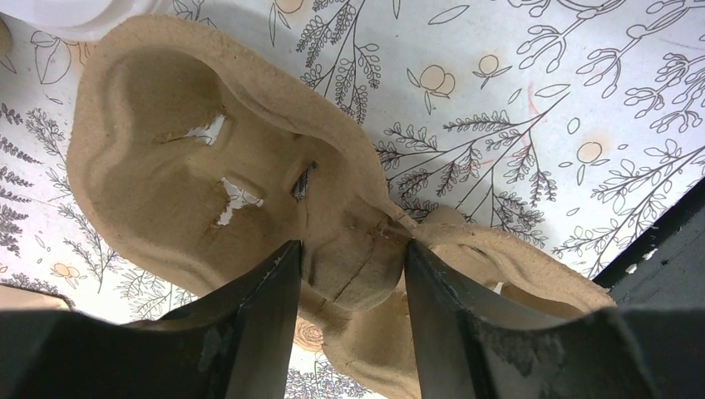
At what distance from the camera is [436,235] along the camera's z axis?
0.441 ft

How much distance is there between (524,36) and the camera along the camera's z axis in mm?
125

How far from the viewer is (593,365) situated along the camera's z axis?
0.106 ft

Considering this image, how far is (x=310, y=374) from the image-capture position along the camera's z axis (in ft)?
0.803

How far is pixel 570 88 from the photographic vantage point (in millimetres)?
131

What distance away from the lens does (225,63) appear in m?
0.105

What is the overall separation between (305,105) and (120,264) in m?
0.178

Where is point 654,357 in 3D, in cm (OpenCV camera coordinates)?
(2.6, 1.3, 3.1)

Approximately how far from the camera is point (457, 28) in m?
0.126

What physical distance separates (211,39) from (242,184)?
0.076m

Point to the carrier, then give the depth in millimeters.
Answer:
(191,158), 157 millimeters

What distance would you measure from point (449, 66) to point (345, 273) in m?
0.086

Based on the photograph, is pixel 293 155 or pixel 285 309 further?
pixel 293 155

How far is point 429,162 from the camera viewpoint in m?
0.154

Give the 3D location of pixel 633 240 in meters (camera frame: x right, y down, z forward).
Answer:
(0.125, 0.017, 0.160)

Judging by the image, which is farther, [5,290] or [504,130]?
[5,290]

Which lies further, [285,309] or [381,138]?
[381,138]

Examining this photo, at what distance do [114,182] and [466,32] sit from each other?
139 millimetres
